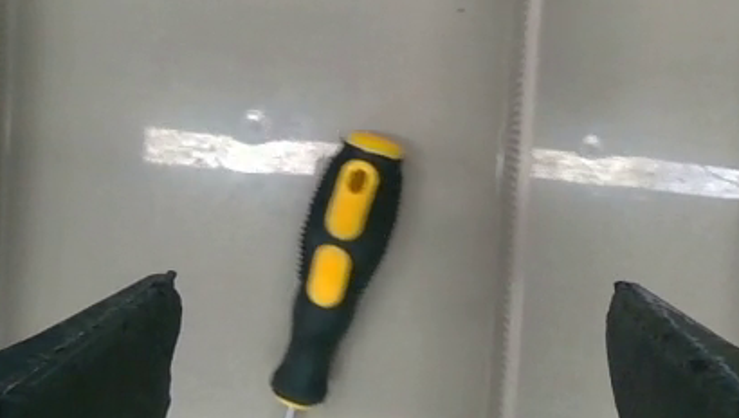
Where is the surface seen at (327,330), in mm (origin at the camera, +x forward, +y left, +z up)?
(234, 12, -36)

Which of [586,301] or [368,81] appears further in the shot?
[586,301]

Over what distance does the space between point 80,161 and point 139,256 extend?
1.43 inches

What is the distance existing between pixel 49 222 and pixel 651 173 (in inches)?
8.60

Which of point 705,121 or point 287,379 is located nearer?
point 287,379

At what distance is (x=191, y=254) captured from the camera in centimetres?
25.8

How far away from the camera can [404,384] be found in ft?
0.833

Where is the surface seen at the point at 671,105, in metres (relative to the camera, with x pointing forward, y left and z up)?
(0.293, -0.119, 0.041)

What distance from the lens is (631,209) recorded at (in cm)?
29.9

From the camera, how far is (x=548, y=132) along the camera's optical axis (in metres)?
0.298

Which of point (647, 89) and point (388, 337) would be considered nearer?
point (388, 337)

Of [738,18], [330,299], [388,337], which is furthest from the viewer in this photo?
[738,18]

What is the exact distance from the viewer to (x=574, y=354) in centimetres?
30.8

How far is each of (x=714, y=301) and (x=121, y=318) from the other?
0.250 metres

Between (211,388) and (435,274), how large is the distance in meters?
0.082

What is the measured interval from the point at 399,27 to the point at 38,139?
123 millimetres

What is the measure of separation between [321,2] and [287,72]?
0.025m

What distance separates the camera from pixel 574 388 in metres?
0.310

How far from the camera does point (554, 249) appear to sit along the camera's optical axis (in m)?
0.304

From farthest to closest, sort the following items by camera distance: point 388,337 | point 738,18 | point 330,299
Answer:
point 738,18, point 388,337, point 330,299

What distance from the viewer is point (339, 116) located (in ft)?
0.819

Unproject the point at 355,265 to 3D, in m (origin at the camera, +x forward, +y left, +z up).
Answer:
(0.226, 0.003, -0.016)

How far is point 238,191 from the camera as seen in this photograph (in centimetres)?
25.5
